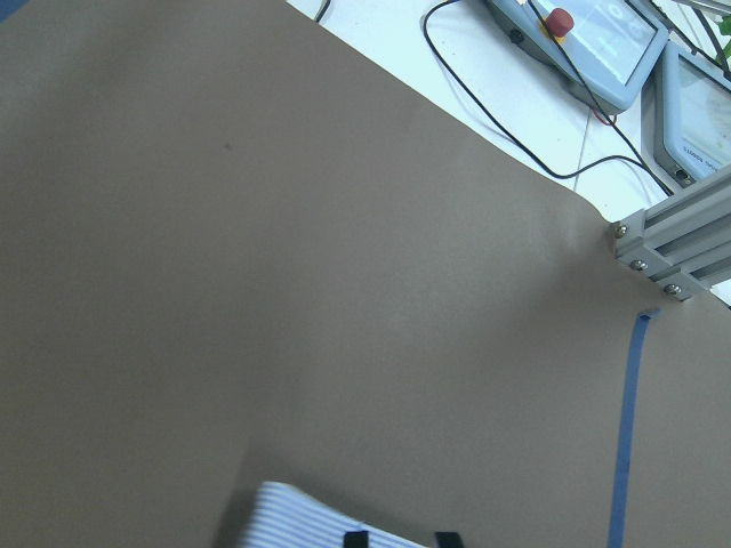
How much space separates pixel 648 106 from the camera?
681 millimetres

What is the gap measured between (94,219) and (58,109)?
5.8 cm

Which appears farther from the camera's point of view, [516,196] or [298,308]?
[516,196]

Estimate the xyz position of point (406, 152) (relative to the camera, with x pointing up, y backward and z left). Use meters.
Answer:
(0.076, -0.323, -0.024)

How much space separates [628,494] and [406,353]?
153 mm

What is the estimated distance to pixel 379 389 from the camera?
0.839 ft

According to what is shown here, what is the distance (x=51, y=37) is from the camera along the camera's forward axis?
0.253 meters

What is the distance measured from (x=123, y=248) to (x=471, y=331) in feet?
0.588

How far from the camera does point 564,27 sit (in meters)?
0.568

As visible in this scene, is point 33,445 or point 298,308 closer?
point 33,445

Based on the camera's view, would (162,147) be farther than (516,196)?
No

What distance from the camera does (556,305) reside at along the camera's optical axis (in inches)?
12.87

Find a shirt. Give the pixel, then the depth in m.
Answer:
(308, 521), 0.217 m

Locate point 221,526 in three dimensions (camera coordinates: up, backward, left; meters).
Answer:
(-0.097, -0.206, 0.056)

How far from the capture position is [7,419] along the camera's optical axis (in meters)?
0.190

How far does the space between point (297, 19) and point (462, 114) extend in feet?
0.782

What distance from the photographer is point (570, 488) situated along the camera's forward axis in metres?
0.280

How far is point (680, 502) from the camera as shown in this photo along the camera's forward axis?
0.308 m
